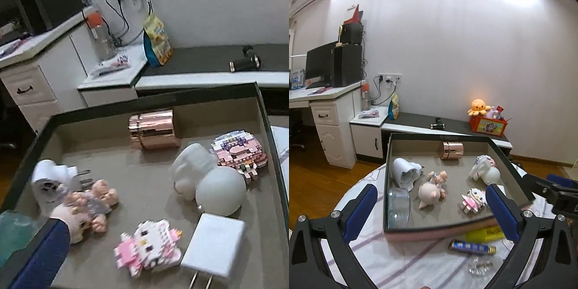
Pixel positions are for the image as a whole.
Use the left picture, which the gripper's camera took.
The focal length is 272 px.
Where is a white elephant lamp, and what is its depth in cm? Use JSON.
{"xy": [213, 180], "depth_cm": 22.5}
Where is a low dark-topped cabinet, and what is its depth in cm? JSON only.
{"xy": [274, 64], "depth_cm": 101.8}
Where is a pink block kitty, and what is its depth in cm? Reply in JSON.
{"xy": [149, 246], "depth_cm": 20.6}
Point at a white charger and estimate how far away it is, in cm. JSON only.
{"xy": [215, 248], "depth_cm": 19.8}
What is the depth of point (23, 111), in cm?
118.3
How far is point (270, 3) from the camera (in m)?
1.046
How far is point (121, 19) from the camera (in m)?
1.285
